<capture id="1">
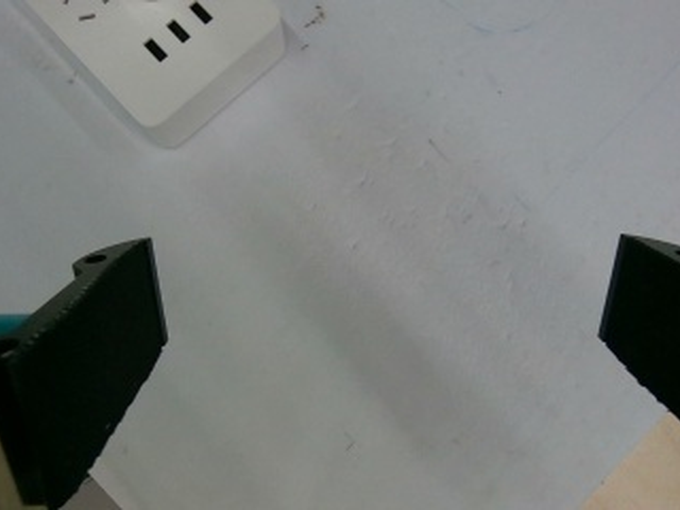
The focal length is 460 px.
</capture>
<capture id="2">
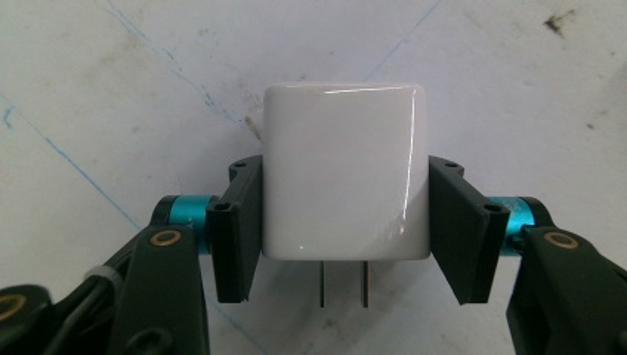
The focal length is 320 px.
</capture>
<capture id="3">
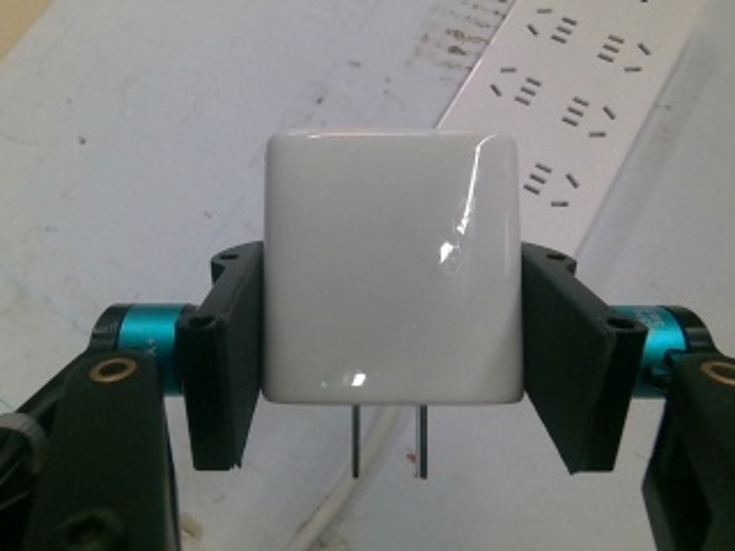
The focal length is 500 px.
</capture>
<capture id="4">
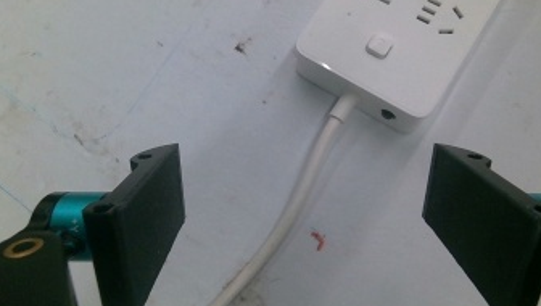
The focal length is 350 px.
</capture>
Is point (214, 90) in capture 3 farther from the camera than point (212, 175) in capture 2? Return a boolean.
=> true
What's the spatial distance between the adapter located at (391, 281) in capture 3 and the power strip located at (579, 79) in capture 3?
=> 0.216 metres
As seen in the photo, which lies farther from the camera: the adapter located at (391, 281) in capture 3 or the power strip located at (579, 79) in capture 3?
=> the power strip
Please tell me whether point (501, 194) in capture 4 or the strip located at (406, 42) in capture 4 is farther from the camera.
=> the strip located at (406, 42) in capture 4
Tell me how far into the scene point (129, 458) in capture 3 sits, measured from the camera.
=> 0.054 metres
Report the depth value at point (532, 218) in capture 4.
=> 0.069 metres
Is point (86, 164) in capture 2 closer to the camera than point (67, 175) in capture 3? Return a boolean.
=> true
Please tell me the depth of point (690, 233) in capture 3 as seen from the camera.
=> 0.256 metres
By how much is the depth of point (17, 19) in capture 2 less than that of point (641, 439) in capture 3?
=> 0.099 metres
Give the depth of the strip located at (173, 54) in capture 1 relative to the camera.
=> 0.211 metres
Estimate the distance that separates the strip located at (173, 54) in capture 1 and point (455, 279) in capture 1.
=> 0.173 metres
